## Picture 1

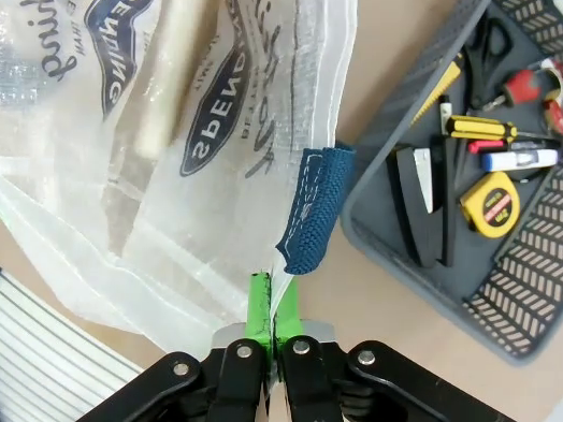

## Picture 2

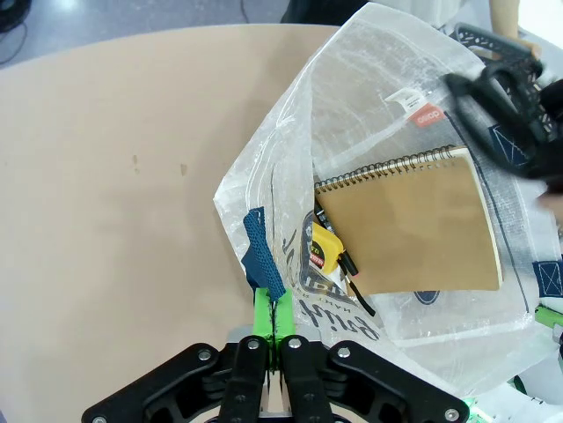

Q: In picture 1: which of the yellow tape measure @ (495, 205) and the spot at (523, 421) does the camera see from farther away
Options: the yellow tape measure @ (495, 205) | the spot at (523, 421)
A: the spot at (523, 421)
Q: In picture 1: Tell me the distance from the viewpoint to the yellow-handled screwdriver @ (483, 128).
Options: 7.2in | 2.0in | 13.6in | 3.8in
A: 13.6in
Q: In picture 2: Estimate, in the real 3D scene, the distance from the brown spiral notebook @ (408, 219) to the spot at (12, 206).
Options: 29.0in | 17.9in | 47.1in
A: 17.9in
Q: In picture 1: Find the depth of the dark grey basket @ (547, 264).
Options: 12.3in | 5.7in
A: 12.3in
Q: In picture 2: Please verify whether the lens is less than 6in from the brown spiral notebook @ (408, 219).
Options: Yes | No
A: No
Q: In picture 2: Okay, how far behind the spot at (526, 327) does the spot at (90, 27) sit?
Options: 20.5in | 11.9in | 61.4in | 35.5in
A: 35.5in
